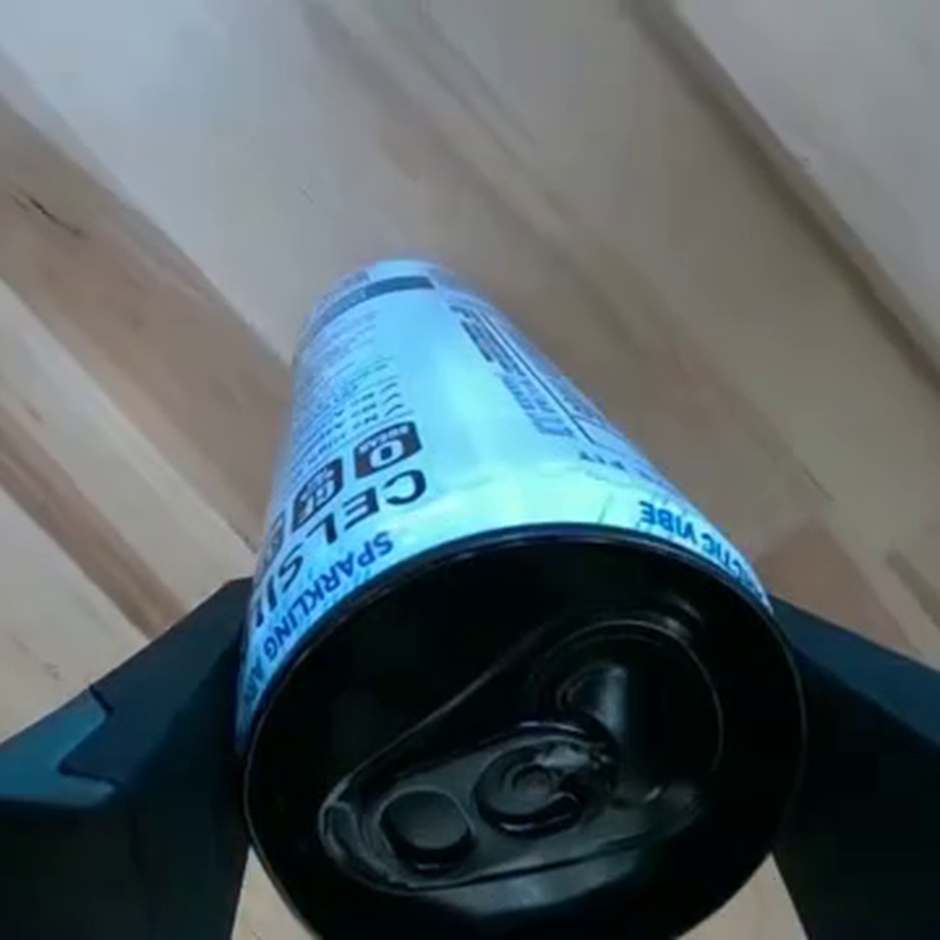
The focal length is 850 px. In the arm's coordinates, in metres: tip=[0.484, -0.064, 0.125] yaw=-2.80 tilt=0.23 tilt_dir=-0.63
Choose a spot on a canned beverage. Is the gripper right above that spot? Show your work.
Canned beverage: pixel (518, 690)
Going straight down, the gripper lands at: (516, 616)
Error right in the picture ≈ 0.002 m
Error up in the picture ≈ 0.005 m, after correcting for the viewing angle (in raw pixels, the point is below the landing spot)
Picture right, in the arm's axes = (cos(yaw), sin(yaw)) = (cos(-2.80), sin(-2.80)) = (-0.942, -0.335)
Picture up, in the arm's axes = (-sin(yaw), cos(yaw)) = (0.335, -0.942)
Move = error right · picture right + error up · picture up = 0.002 · (-0.942, -0.335) + 0.005 · (0.335, -0.942) = (0.000, -0.005) m
New position = tip + move = (0.484, -0.064) + (0.000, -0.005) = (0.484, -0.069) m
Distance to move = √(0.000² + (-0.005)²) = 0.005 m
Lined up (within 0.02 m)? 0.005 < 0.02, so yes
